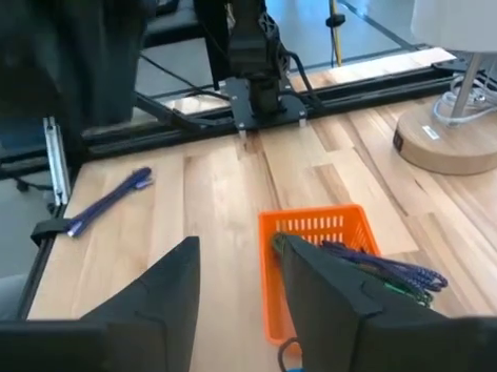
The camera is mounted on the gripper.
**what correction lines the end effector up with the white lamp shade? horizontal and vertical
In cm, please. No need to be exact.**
25 right and 9 up

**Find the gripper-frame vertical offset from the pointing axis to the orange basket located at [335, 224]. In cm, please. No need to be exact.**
11 down

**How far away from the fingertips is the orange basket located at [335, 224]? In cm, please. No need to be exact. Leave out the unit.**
30

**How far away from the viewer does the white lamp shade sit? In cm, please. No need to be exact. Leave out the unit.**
34

